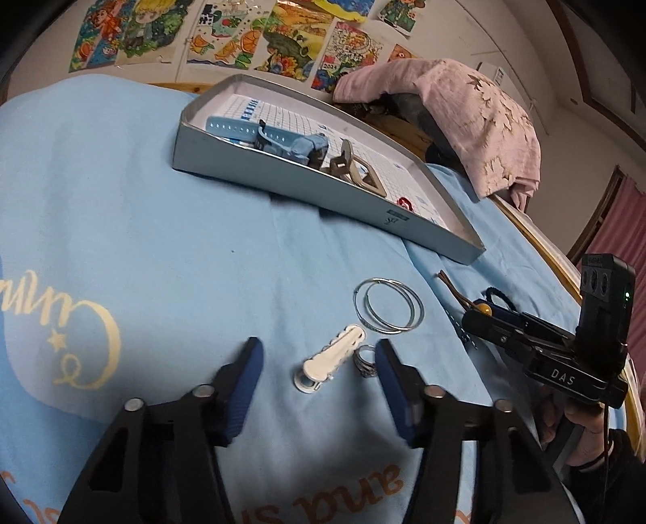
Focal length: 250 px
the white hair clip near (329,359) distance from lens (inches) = 4.4
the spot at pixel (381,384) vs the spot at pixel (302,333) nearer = spot at pixel (381,384)
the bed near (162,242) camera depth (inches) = 4.3
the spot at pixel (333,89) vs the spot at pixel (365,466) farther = spot at pixel (333,89)
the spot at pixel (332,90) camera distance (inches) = 34.3
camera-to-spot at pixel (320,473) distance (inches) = 2.9
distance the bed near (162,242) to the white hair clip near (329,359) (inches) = 4.1
